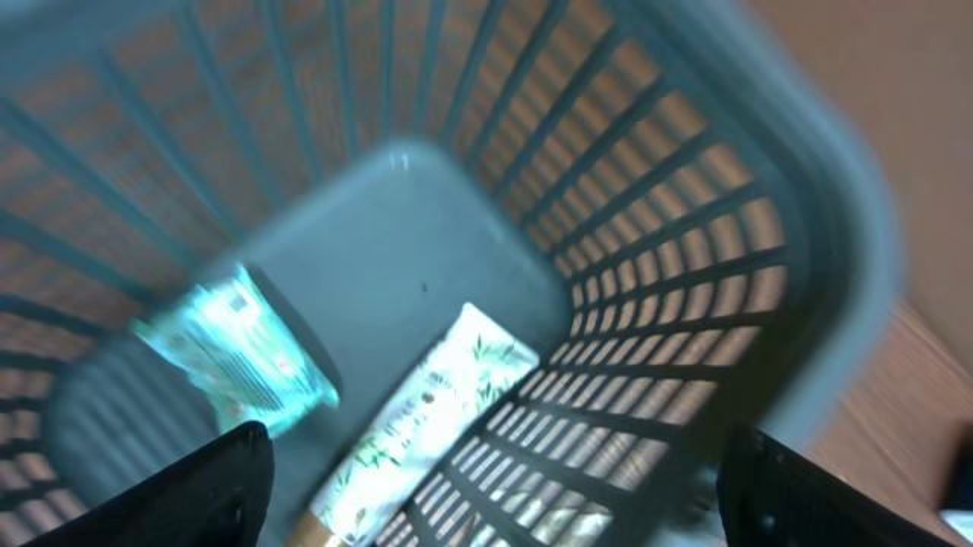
> Determine whether the pale green packet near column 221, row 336 must move left or right to become horizontally centred in the image.
Right.
> Relative to the white Pantene tube near column 475, row 365, how far left/right, up/down and forward/back is the basket near column 572, row 164, using the camera's directions? In centimetres, please.
6.6 centimeters right, then 14.1 centimeters up, then 3.9 centimeters back.
> Would the gripper's fingertips stop short of the pale green packet on a forward move of 16 centimeters?
Yes.
